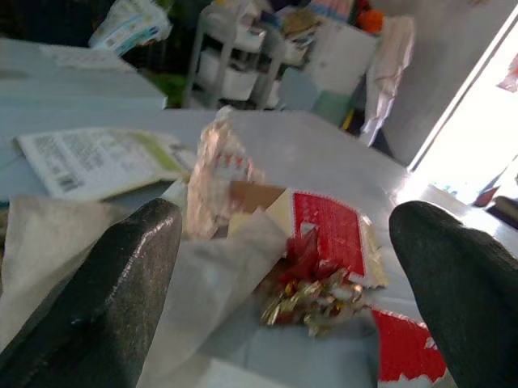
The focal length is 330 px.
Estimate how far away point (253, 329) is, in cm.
20.6
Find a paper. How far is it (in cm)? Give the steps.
Position in the image: (89, 163)
Endpoints: (35, 170), (192, 153)
Span in the image = sqrt((192 - 35)^2 + (170 - 153)^2) = 158 px
Physical span ≈ 13.6 cm
Depth = focal length * physical span / span in the image = 330 * 13.6 / 158 = 28.4 cm
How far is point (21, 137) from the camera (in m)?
0.27
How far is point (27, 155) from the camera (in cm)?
25.8
